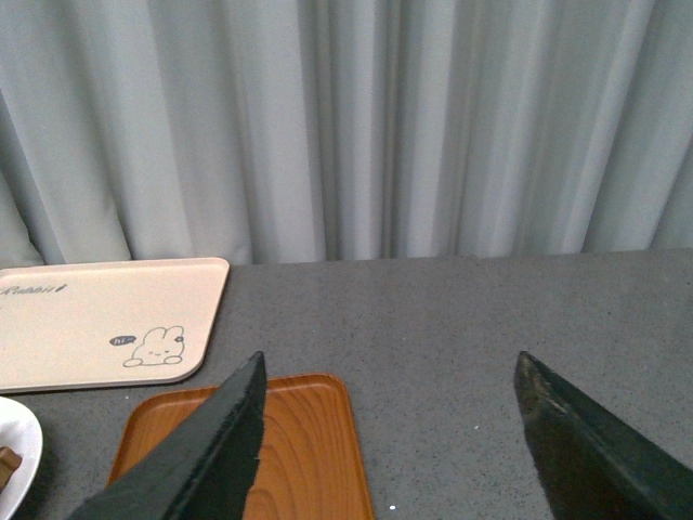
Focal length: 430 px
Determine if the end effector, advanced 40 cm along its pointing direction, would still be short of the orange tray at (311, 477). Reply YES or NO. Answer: NO
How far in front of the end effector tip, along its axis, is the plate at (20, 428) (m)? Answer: 0.189 m
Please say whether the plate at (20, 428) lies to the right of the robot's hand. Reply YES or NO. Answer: NO
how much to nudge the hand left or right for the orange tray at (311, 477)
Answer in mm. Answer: Left 40 mm
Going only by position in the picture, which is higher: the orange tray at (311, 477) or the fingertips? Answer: The fingertips
